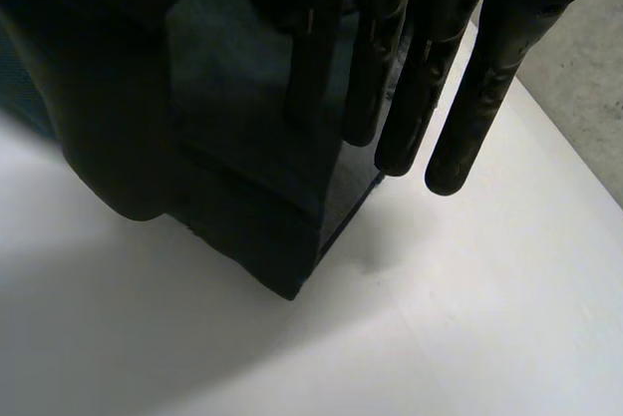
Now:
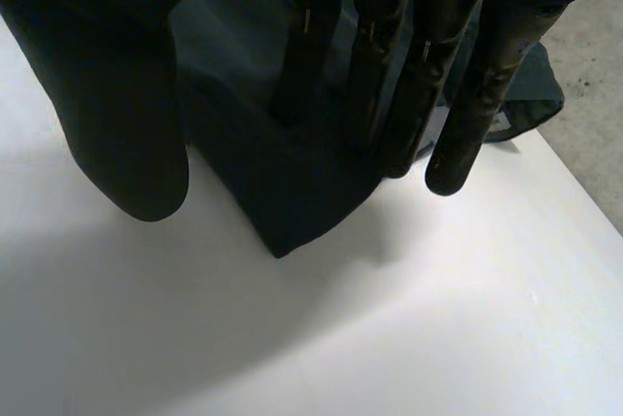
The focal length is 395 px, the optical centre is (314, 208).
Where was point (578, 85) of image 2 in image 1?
[616, 108]
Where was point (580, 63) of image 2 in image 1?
[618, 87]
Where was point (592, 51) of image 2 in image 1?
out of view
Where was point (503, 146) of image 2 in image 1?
hidden
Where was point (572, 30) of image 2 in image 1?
[611, 56]
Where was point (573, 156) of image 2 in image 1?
[609, 175]
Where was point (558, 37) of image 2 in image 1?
[597, 62]
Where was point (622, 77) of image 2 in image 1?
out of view
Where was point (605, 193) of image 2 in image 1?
out of view
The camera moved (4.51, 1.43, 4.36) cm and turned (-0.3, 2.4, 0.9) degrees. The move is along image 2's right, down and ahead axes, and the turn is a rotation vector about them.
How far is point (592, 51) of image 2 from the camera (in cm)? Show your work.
Same point in image 1: out of view, so can't triangulate
Estimated depth: about 49.8 cm
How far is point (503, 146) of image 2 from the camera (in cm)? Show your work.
Same point in image 1: hidden, so can't triangulate
Estimated depth: about 44.5 cm
